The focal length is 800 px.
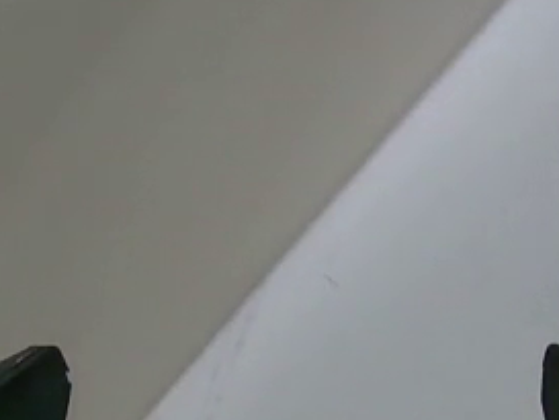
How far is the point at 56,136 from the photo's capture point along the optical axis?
1.785ft

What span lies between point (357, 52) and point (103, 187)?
208mm

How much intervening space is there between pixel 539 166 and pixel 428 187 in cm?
8.9

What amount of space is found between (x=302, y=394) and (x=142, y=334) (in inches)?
5.89

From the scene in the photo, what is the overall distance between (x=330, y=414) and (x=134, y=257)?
0.190 metres

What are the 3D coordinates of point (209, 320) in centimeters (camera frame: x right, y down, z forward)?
(-5.6, 9.1, 65.7)

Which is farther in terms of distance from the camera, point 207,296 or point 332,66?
point 207,296

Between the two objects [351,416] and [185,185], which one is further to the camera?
[185,185]

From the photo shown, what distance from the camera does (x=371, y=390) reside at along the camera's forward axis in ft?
1.707

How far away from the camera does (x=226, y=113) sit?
0.582 metres

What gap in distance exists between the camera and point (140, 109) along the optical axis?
0.557m

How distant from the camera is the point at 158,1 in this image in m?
0.530

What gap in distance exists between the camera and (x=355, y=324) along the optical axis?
56.2 cm

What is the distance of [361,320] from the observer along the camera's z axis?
0.559 meters

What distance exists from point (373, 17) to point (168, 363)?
1.044 feet

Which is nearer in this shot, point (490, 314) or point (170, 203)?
point (490, 314)

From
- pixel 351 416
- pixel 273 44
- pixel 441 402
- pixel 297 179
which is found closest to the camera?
pixel 441 402

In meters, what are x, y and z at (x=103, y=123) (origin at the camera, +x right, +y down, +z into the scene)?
(-0.117, -0.057, 0.552)

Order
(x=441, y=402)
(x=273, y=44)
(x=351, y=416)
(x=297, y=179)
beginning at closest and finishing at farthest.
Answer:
(x=441, y=402), (x=351, y=416), (x=273, y=44), (x=297, y=179)

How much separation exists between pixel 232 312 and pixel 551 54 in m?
0.318

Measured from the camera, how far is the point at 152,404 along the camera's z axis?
2.209ft

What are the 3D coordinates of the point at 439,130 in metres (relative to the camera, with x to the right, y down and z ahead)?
(0.121, -0.059, 0.606)

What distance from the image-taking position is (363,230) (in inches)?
23.84
